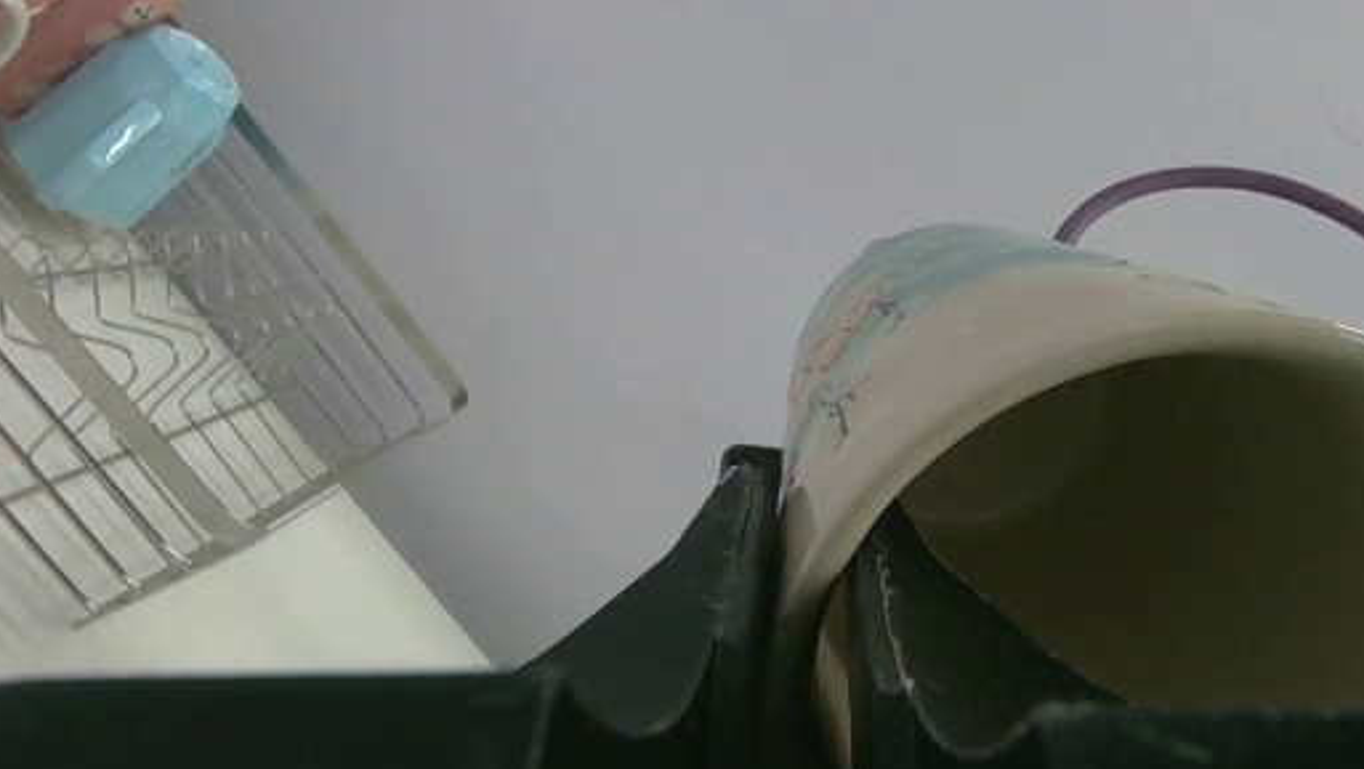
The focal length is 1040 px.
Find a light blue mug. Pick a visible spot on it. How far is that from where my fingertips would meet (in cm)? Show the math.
Where the fingertips would meet: pixel (807, 495), depth ≈ 14.9 cm
Light blue mug: pixel (105, 147), depth ≈ 58.9 cm
Forward = object depth - fingertip depth = 58.9 - 14.9 = 44.0 cm
Right of the fingertips ≈ -40.0 cm
Down from the fingertips ≈ -14.1 cm
Straight-line distance = sqrt(forward^2 + right^2 + down^2) = sqrt(44.0^2 + (-40.0)^2 + (-14.1)^2) = 61.1 cm
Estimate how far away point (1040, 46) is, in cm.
74.3
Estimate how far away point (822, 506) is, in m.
0.110
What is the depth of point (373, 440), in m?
0.761
